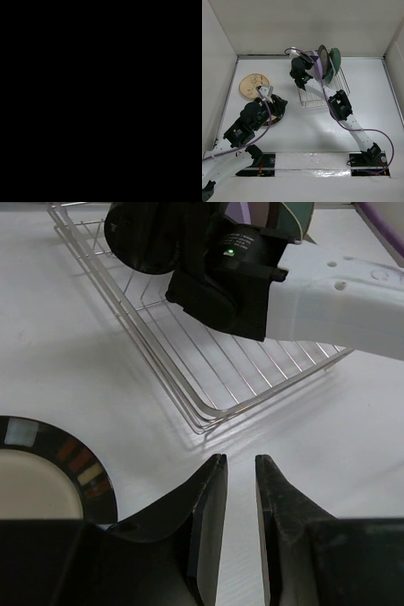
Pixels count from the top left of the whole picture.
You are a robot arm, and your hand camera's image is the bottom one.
1. State the lateral offset of the dark metallic-rimmed plate at (x=55, y=448) with respect to the gripper tips.
Left: 0.197m.
2. Forward distance along the gripper's axis, fingertips to the dark metallic-rimmed plate at (x=55, y=448)?
Approximately 0.122m.
